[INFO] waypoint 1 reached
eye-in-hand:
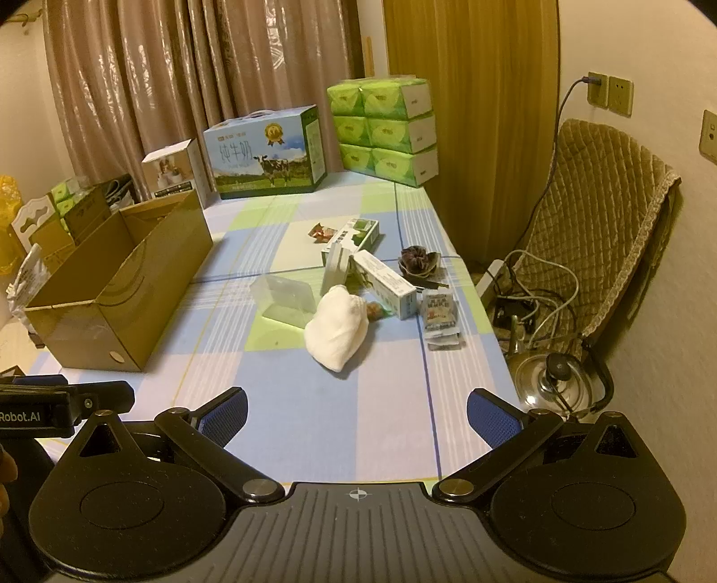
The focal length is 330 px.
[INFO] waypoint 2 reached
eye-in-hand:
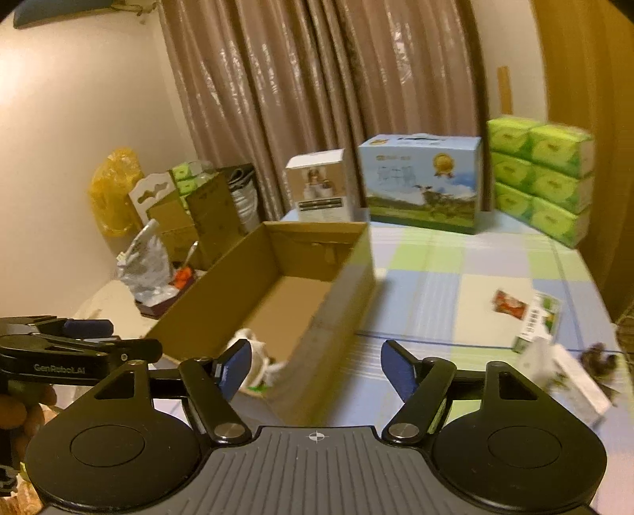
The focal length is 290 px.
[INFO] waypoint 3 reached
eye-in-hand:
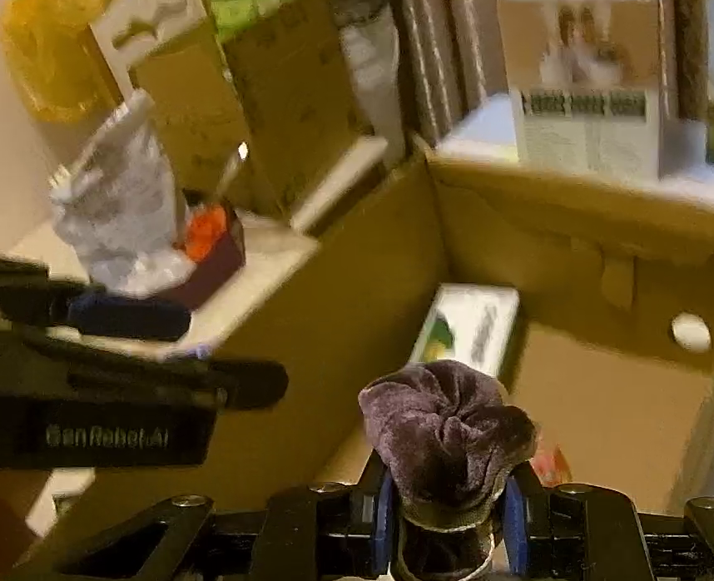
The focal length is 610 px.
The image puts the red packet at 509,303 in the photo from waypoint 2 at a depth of 40 cm.
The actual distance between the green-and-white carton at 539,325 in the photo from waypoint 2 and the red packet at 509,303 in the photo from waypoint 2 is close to 7 cm.
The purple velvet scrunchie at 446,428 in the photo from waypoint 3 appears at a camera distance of 12 cm.
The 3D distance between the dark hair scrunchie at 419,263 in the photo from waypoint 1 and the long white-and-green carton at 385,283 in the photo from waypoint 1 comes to 7 cm.
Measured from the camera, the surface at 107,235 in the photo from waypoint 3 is 108 cm away.
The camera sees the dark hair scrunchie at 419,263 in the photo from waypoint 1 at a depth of 46 cm.
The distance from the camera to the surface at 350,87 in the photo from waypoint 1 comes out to 67 cm.
